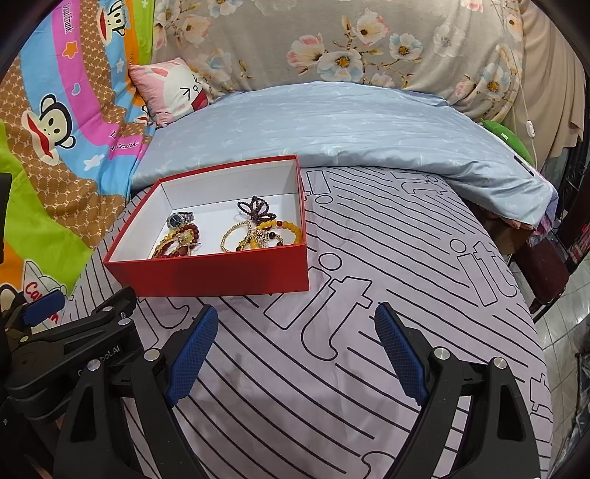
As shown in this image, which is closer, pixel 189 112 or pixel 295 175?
pixel 295 175

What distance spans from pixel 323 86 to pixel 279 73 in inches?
9.00

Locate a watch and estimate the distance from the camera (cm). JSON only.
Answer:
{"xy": [180, 219], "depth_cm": 30.9}

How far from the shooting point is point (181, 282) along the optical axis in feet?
0.684

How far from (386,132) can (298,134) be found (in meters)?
0.210

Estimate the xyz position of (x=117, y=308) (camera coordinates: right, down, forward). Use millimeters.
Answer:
(-108, 37, 104)

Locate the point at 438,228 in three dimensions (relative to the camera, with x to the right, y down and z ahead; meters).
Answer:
(0.196, -0.026, 0.272)

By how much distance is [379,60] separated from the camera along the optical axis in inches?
29.85

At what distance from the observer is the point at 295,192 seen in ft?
1.147

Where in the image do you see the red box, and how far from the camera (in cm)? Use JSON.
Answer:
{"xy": [221, 273], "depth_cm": 19.9}

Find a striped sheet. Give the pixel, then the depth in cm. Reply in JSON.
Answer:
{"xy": [369, 295], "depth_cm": 21.8}

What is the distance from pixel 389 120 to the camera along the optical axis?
0.547m

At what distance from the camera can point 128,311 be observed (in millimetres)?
114

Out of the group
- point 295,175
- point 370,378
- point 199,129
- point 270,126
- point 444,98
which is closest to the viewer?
point 370,378

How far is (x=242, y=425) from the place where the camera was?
5.56 inches

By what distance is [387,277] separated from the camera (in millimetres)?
230

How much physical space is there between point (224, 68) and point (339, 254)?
1124mm

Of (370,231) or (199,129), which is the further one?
(199,129)

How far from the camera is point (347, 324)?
0.654ft

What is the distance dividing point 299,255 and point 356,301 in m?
0.077
